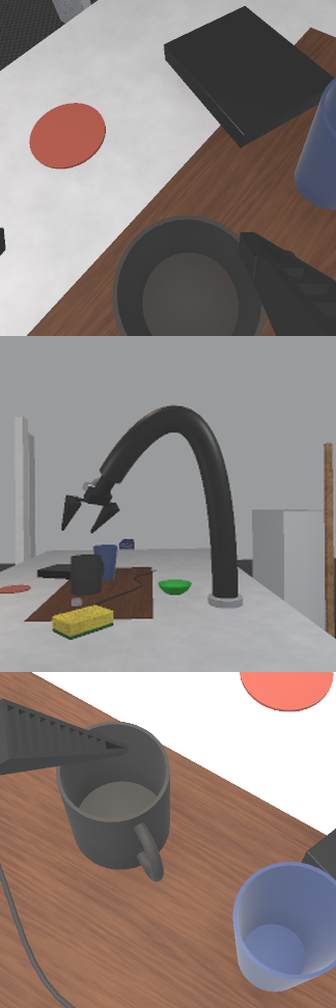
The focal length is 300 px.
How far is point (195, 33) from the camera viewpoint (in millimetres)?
393

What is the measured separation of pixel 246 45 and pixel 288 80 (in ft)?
0.239

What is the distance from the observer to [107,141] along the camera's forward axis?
1.183 ft

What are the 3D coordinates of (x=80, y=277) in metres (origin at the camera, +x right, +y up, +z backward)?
(-0.084, -0.105, -0.289)

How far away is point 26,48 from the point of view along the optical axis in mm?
1453

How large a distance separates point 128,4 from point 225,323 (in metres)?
0.466

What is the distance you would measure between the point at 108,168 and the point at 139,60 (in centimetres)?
17.1

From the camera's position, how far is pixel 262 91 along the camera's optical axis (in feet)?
1.116

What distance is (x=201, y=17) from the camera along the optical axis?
0.451 meters

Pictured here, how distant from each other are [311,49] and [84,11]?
1.144ft

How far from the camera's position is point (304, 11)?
43.8cm

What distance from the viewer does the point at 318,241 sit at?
28.9 centimetres

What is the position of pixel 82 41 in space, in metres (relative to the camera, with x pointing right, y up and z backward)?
(-0.129, 0.191, -0.447)

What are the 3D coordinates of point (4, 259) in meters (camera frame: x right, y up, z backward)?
(-0.167, -0.093, -0.304)

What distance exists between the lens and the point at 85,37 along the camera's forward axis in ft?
1.479

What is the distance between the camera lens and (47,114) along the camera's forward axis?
38.2 centimetres
